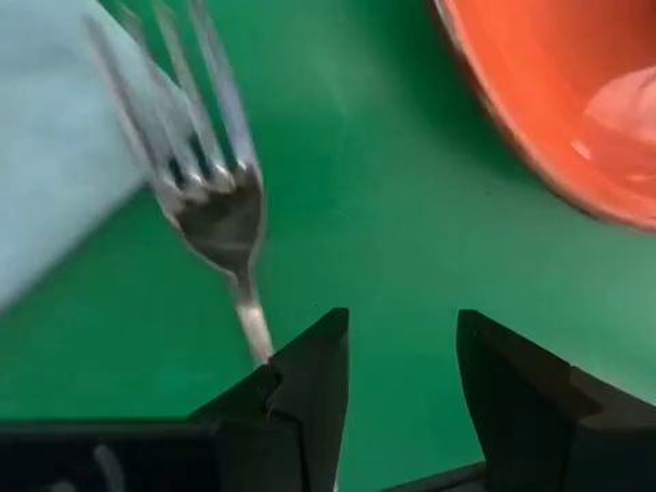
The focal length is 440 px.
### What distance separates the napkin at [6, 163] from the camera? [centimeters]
10.9 centimeters

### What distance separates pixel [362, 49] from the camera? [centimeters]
12.3 centimeters

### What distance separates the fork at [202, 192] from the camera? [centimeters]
12.7 centimeters

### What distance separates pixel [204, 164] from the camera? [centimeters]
12.4 centimeters

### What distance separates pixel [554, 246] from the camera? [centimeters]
17.1 centimeters

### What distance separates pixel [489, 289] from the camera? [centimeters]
17.2 centimeters

